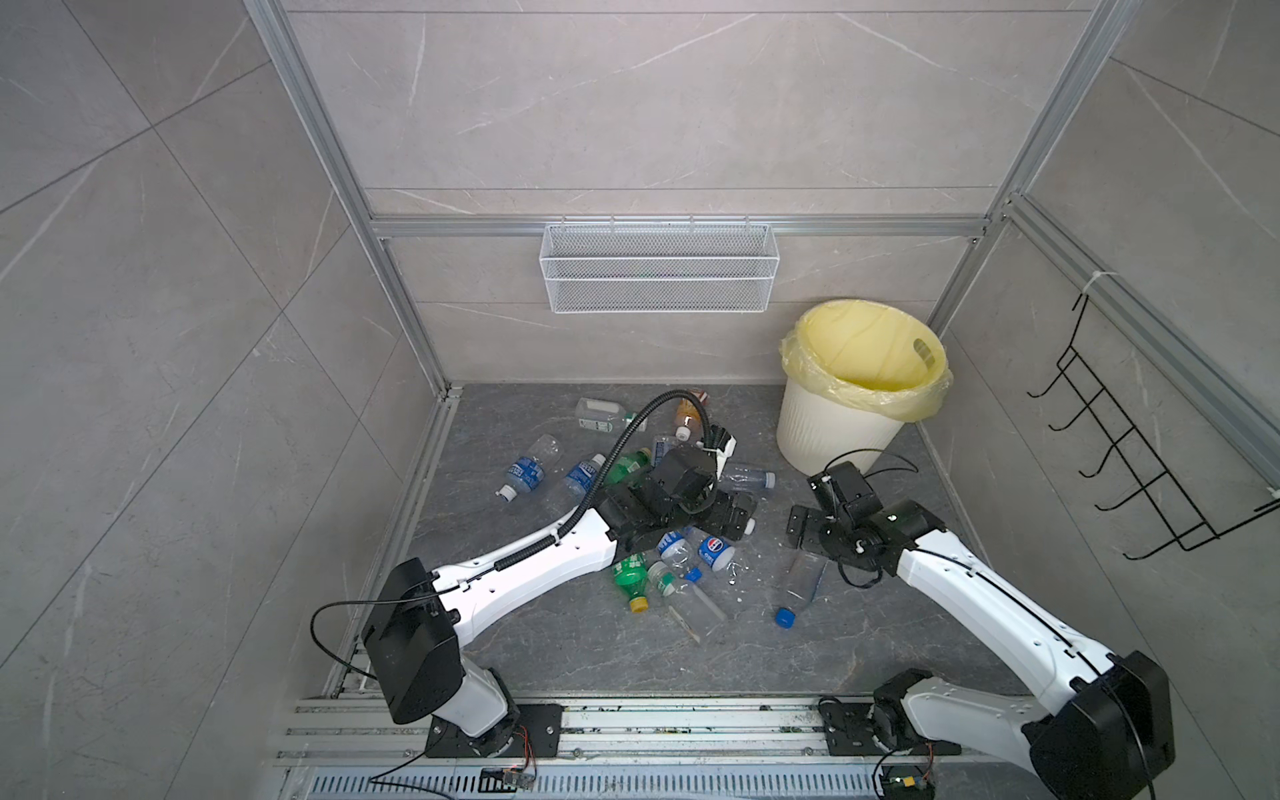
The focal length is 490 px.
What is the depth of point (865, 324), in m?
0.989
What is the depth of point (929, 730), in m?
0.617
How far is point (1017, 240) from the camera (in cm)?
90.6
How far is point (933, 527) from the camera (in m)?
0.553
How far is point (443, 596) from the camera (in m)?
0.434
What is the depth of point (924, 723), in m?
0.619
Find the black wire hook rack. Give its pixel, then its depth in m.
(1099, 417), 0.738 m
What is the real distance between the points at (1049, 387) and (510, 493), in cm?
99.7
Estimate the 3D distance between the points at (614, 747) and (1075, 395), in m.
0.908
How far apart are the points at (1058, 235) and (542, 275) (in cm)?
86.4
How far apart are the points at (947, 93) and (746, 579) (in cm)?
87.9
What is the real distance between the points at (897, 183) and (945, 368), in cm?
35.4
